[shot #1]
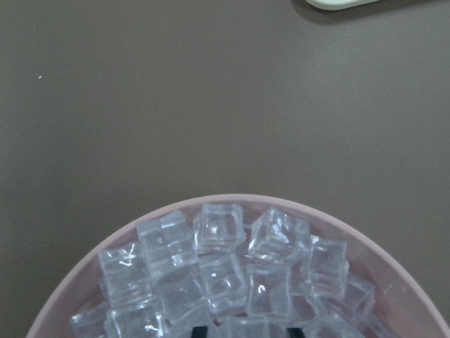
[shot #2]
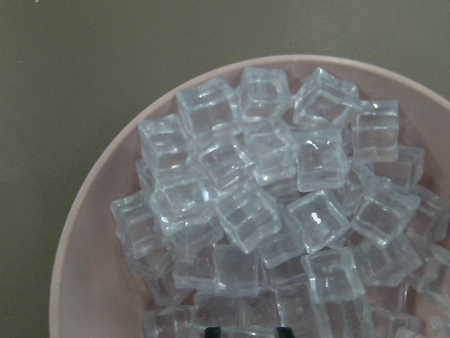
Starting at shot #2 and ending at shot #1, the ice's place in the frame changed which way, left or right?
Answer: left
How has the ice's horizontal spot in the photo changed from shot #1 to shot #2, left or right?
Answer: right
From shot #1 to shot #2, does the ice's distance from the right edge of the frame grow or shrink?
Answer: shrink
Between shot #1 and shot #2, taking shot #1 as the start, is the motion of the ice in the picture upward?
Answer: yes
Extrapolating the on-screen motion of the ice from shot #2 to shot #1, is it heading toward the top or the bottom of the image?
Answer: the bottom
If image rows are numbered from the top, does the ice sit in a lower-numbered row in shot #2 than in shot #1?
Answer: yes
